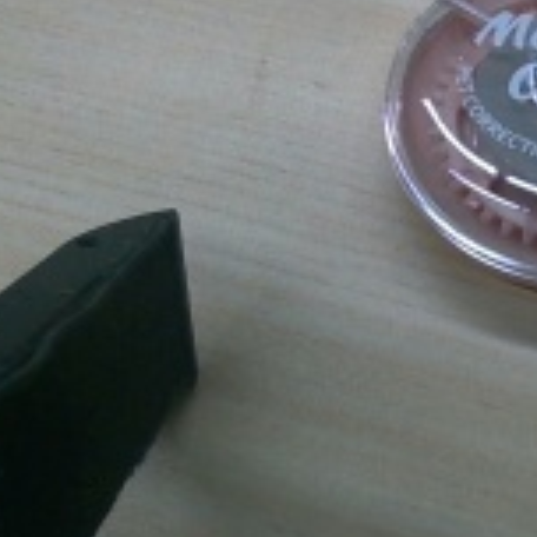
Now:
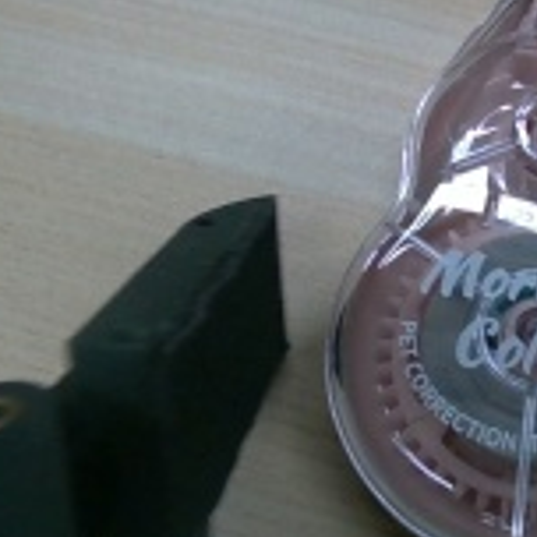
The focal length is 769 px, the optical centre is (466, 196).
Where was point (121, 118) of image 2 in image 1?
out of view
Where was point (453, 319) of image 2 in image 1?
[505, 64]
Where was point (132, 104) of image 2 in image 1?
out of view
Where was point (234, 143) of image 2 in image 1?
out of view
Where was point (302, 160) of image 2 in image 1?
out of view
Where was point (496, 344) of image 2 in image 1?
out of view
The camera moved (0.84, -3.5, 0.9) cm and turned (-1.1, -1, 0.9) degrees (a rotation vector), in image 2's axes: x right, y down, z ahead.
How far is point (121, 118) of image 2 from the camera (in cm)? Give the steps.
In image 1: out of view, so can't triangulate
Depth ~ 12.9 cm
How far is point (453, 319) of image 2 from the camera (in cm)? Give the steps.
In image 1: (505, 64)
Lens distortion: small
With the camera's turn undone = (505, 64) rotated by (1.1, 1, -0.9) degrees = (516, 48)
Disparity in y = 48 - 319 = -271 px
Pixels from centre = 48 - 196 = -148 px
Depth = (focal length * move down - pixels from centre * move ahead) / disparity = (769 * (-3.5) - (-148) * 0.9) / (-271) = (-2691.5 - (-133.2)) / (-271) = -2558.3 / (-271) = 9.4 cm
